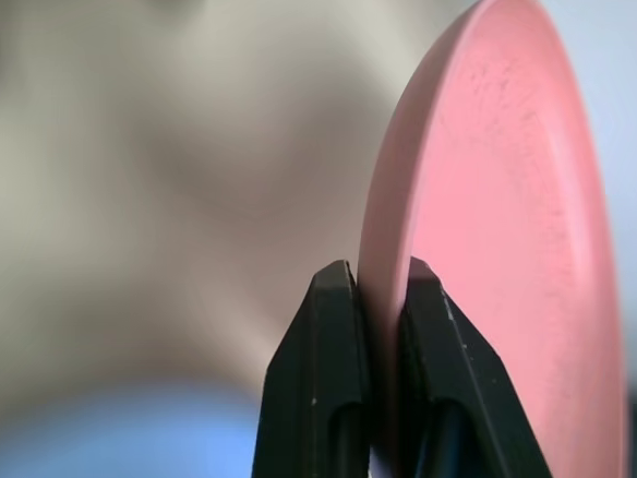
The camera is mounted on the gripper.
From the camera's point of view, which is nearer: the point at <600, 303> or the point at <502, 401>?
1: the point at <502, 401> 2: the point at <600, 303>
1
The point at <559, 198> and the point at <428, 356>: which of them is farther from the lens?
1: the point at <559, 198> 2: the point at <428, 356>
1
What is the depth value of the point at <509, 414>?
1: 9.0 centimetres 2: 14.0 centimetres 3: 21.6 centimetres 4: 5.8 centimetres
4
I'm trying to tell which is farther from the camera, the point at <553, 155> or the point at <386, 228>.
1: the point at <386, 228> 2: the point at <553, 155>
2
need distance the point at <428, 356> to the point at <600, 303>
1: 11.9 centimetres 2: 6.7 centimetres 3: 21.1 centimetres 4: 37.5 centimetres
3
